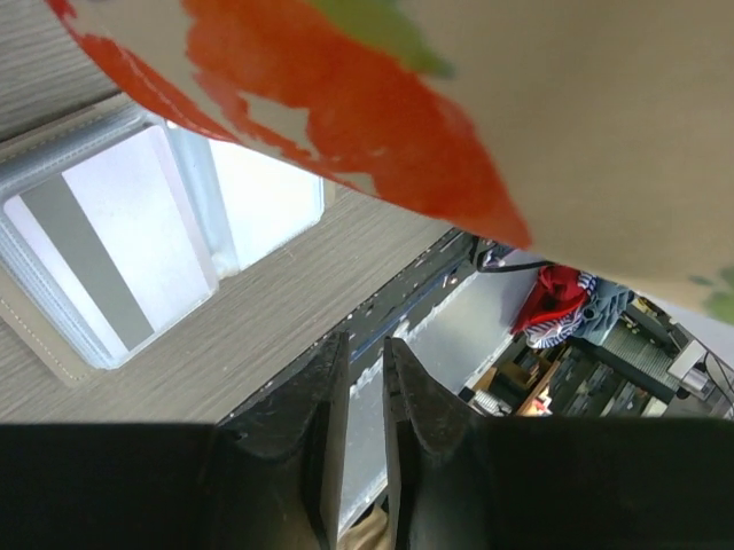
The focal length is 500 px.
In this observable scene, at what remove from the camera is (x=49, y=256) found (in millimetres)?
159

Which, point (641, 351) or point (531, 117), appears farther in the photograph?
point (641, 351)

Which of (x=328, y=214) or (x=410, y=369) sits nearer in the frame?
(x=410, y=369)

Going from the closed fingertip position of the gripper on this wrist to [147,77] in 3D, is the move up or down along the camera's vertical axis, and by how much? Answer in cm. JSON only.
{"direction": "up", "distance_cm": 4.7}

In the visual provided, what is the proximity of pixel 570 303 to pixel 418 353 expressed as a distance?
0.460 metres

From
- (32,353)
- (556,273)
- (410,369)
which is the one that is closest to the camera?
(410,369)

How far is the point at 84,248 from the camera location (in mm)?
167

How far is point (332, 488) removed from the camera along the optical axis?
0.091m

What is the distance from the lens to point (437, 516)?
53mm

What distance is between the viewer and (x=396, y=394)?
9.1 cm

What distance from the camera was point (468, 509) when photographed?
0.039 metres

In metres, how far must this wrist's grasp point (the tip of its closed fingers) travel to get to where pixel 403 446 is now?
0.086

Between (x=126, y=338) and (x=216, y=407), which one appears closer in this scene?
(x=126, y=338)

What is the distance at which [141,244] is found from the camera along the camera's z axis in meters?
0.184

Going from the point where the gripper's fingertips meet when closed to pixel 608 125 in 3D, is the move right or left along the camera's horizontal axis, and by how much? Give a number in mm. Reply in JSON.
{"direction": "right", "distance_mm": 17}

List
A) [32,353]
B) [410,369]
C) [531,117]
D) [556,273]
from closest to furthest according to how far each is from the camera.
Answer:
[531,117], [410,369], [32,353], [556,273]

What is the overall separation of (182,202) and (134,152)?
30 mm

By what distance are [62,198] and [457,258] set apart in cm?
39.5

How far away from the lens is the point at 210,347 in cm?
27.4

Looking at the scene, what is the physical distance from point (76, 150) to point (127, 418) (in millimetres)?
156

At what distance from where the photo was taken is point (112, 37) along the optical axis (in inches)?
2.52

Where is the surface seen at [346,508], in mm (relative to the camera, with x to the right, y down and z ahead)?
(-29, 335, 707)

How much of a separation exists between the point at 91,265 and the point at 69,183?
0.106 feet

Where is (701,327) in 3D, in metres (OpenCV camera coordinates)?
(0.321, 0.050, 0.468)

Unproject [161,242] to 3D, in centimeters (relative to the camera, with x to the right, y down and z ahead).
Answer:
(-7.9, -1.3, 19.1)

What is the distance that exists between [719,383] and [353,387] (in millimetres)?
824

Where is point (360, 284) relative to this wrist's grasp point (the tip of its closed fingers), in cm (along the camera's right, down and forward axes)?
(-0.4, -1.1, 22.7)
